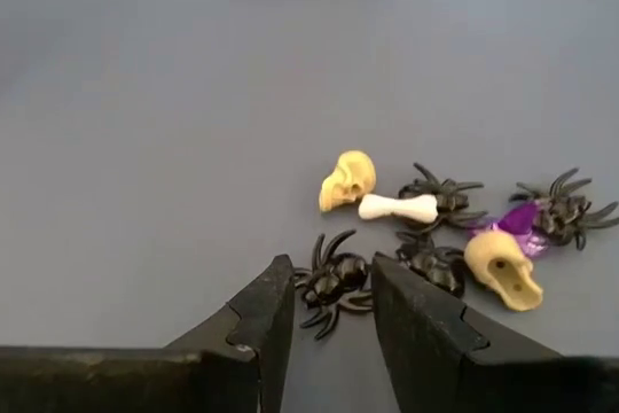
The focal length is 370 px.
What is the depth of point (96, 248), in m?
0.128
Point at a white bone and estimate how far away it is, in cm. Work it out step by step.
Pixel: (397, 207)
Opposite edges: (358, 208), (437, 208)
Size in pixels = 437 − 358 = 79 px
Real size ≈ 2.5 cm
Depth = focal length × real size / size in pixels = 370 × 2.5 / 79 = 11.7 cm
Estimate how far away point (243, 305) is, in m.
0.073
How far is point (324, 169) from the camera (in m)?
0.139
